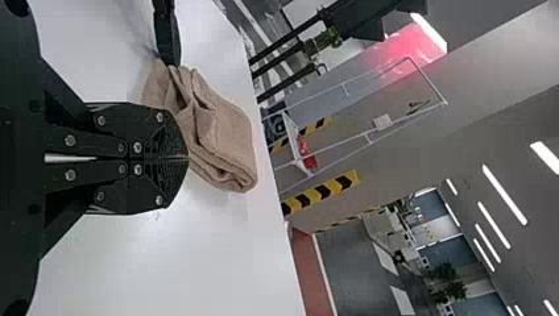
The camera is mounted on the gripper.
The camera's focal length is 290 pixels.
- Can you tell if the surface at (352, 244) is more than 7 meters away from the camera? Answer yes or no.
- no
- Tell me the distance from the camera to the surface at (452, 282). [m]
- 11.86 meters
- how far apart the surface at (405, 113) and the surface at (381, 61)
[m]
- 0.67 meters
